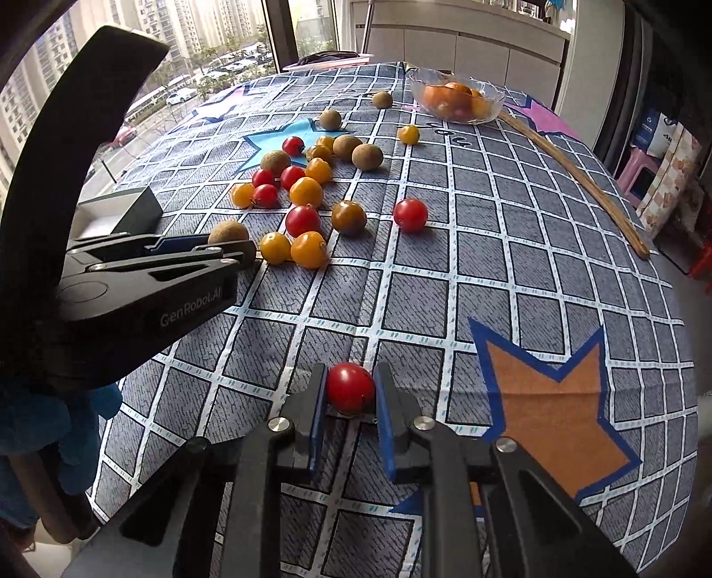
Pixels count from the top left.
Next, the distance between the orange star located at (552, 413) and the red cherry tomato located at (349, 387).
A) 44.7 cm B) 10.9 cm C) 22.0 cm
B)
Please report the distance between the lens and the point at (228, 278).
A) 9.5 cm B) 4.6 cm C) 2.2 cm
A)
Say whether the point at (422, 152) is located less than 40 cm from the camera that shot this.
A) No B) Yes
B)
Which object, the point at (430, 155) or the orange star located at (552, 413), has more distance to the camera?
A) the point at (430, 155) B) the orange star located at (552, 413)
A)
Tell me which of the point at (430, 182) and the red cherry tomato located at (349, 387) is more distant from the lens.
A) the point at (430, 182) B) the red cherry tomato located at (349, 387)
A)
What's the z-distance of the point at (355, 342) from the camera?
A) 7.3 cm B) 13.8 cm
B)
